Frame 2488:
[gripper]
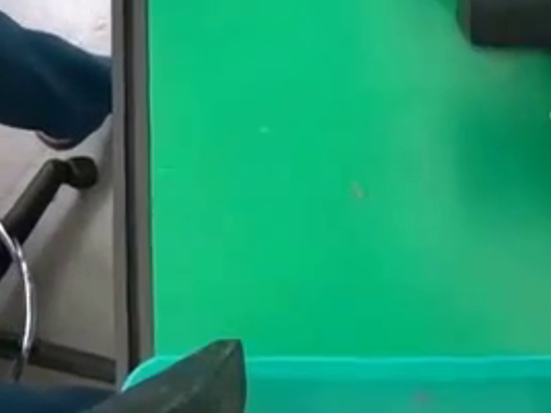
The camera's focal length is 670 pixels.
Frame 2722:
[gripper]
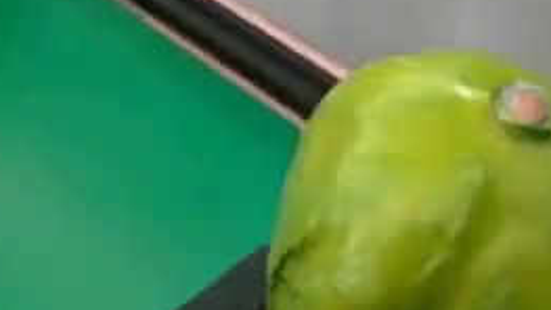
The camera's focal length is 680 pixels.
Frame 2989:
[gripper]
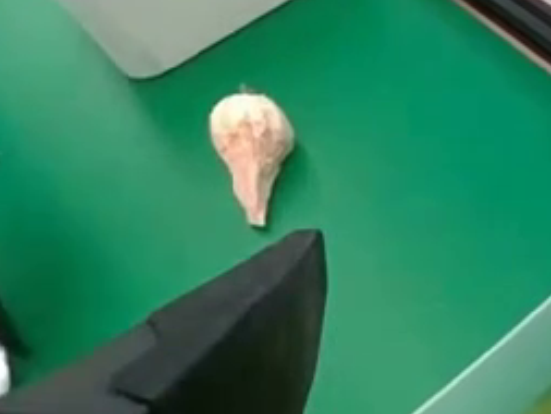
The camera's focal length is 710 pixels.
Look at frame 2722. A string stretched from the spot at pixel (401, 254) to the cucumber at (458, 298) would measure 0.3 inches.
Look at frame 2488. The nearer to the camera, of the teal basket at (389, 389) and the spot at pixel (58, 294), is the teal basket at (389, 389).
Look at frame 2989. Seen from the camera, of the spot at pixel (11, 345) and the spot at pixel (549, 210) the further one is the spot at pixel (11, 345).
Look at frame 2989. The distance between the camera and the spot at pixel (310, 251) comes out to 3.9 inches.
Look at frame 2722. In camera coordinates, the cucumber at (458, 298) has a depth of 2.5 inches.
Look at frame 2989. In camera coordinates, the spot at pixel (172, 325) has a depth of 3.2 inches.
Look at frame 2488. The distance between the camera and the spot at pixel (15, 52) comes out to 33.2 inches.
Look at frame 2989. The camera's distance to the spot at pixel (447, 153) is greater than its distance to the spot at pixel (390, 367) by 2.1 inches.
